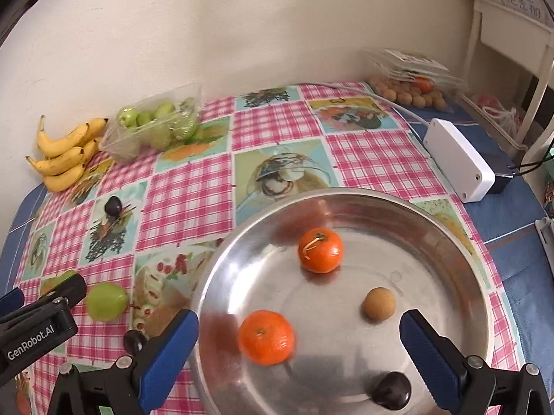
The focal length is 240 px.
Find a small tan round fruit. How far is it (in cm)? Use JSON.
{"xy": [379, 303], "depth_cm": 16.8}
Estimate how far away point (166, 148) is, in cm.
32.0
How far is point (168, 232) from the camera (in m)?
0.242
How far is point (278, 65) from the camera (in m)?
0.365
